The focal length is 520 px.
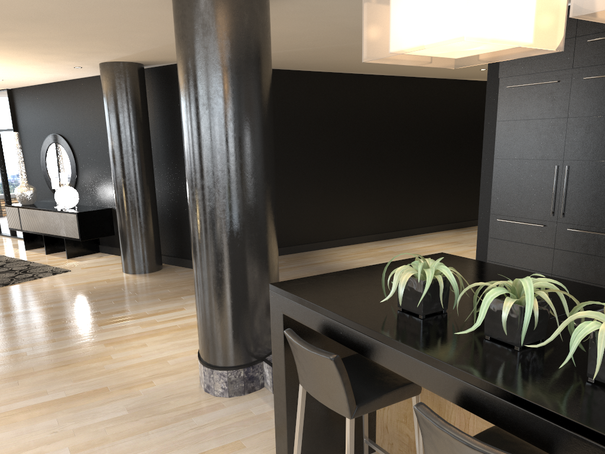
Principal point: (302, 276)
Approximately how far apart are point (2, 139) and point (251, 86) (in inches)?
335

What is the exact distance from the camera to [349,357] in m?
2.45

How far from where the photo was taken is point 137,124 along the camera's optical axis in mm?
6758

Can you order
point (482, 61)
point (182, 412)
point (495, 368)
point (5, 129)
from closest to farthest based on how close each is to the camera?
point (495, 368) < point (482, 61) < point (182, 412) < point (5, 129)

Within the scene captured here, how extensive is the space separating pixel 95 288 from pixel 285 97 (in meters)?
3.80

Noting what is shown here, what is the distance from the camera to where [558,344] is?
172 centimetres

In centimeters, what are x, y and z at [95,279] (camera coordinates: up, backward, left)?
(-3, -697, 277)

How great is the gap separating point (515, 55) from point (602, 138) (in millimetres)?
2448

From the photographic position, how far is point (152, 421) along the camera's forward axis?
11.1 ft

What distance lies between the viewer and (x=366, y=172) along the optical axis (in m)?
8.71

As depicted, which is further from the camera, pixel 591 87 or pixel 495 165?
pixel 495 165

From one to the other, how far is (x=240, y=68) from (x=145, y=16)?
1.59m

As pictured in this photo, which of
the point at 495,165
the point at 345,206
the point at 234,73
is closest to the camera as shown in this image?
the point at 234,73

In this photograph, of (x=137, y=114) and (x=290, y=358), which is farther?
(x=137, y=114)

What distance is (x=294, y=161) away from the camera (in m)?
7.95

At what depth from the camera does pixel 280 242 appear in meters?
8.11

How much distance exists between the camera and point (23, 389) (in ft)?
12.7

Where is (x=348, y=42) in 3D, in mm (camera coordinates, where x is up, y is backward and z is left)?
(2504, -5568, -495)

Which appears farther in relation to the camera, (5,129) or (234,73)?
(5,129)

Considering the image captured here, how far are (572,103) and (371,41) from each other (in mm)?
2938

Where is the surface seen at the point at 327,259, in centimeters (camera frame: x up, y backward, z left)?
(26, -780, -38)

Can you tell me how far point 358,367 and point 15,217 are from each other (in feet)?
27.8

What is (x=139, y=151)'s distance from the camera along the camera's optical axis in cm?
684
